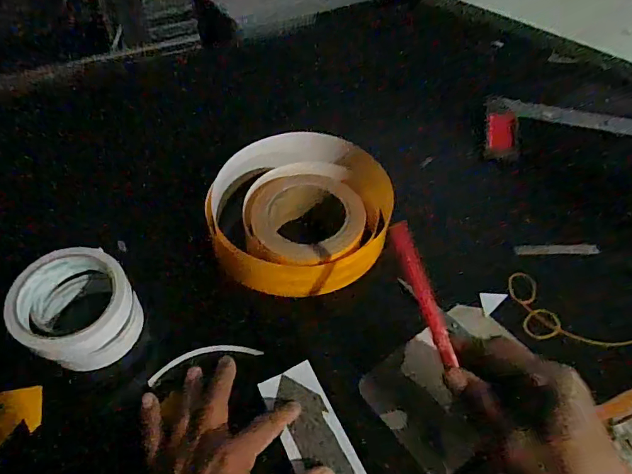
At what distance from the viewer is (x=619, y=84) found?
739 millimetres

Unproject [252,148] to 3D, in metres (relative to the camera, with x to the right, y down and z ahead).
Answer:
(-0.072, -0.097, 0.506)

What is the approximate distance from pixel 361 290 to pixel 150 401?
211mm

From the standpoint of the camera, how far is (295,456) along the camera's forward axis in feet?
1.188

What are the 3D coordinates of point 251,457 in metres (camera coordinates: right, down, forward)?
(-0.046, 0.155, 0.316)

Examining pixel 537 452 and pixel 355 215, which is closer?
pixel 537 452

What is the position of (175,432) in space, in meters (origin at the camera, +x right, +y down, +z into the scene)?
(-0.107, 0.149, 0.338)

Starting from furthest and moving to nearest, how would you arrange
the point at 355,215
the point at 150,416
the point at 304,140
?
the point at 304,140 → the point at 355,215 → the point at 150,416

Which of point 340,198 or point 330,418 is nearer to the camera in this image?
point 330,418

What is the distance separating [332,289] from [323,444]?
0.470 ft

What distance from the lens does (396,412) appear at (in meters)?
0.391

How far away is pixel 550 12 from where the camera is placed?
3.103 feet

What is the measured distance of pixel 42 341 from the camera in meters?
0.347

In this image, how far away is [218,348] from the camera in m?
0.398

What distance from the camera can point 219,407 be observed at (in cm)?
35.7

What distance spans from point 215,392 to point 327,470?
107 millimetres

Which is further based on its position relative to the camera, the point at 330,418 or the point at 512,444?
the point at 330,418

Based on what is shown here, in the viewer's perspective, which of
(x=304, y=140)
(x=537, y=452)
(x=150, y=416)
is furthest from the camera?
(x=304, y=140)

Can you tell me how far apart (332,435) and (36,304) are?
286mm

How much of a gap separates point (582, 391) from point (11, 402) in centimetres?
42.8

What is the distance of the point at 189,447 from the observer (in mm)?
322

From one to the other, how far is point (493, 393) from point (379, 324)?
12.7 centimetres

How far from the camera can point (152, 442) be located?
337mm
